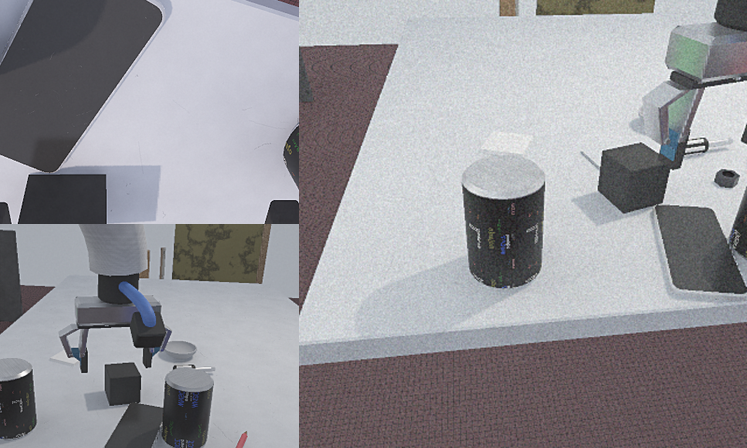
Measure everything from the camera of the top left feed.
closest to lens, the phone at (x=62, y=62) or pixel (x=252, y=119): the phone at (x=62, y=62)
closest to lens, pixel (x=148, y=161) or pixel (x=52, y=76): pixel (x=52, y=76)
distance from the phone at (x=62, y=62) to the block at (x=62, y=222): 0.107 m
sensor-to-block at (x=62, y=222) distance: 0.265 m
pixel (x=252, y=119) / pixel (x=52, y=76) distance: 0.142 m
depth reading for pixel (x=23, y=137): 0.266 m
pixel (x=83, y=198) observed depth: 0.282 m
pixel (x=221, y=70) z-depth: 0.260 m
